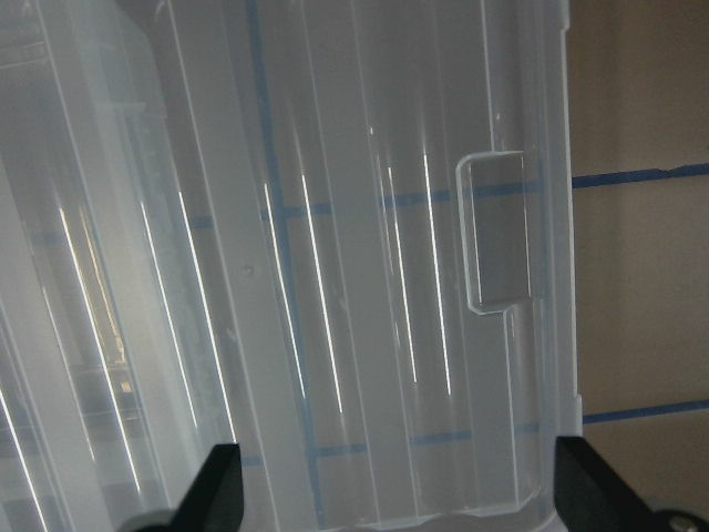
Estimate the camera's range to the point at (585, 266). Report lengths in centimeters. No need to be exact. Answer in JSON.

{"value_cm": 48}

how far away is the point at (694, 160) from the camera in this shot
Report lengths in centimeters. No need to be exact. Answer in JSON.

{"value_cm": 46}

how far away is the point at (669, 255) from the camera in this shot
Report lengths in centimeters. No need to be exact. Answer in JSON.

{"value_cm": 48}

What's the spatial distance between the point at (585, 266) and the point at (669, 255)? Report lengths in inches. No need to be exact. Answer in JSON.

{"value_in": 3}

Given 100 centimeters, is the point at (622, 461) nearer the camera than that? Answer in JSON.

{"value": true}

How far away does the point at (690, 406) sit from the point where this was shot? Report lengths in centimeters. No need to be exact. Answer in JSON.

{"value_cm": 52}

